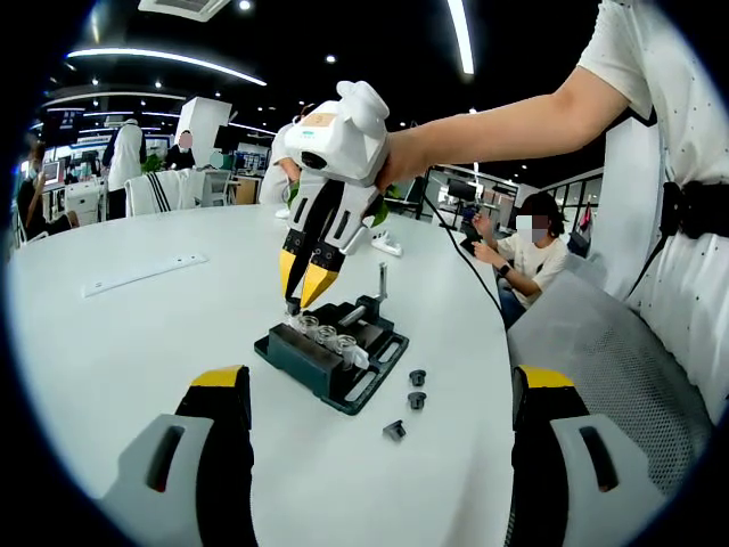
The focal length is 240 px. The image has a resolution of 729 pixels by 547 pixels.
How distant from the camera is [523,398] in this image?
0.070 meters

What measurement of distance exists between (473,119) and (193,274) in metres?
0.494

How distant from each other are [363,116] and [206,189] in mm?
1138

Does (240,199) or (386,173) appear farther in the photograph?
(240,199)

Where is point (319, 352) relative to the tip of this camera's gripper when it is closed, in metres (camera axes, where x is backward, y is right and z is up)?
(-0.085, -0.054, -0.018)

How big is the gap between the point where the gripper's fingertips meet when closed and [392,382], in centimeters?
14.2

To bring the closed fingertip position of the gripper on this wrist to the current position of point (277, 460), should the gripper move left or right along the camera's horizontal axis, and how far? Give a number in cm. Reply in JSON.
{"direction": "left", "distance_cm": 7.7}

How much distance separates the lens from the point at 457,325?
392 mm

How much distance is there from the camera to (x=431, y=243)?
1064 millimetres

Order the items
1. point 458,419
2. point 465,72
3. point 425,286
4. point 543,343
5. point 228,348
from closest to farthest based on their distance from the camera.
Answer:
point 458,419
point 228,348
point 543,343
point 425,286
point 465,72

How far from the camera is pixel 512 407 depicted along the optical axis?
0.215m

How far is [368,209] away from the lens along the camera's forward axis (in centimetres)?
21.1

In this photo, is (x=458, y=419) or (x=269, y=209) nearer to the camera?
(x=458, y=419)

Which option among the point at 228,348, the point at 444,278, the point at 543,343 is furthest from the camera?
the point at 444,278

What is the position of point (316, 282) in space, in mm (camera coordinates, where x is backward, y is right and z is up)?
(-213, -54, -14)

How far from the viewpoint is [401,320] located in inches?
14.62

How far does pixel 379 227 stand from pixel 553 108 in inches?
38.07

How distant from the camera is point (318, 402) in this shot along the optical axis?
0.192m

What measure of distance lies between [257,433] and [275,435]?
0.048 feet

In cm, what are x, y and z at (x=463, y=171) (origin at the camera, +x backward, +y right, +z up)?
(-514.9, 208.1, 226.9)

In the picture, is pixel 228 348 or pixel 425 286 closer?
pixel 228 348

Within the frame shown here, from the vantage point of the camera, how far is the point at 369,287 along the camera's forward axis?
469mm

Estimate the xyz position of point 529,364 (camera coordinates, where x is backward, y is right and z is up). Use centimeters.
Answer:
(-29.0, 23.4, -14.9)

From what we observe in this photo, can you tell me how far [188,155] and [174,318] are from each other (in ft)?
14.216

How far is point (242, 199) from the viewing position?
4093 millimetres

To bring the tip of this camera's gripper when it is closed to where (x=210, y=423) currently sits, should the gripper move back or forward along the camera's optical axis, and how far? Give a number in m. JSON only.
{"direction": "back", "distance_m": 0.062}

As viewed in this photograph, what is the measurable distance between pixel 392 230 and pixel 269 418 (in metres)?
1.025
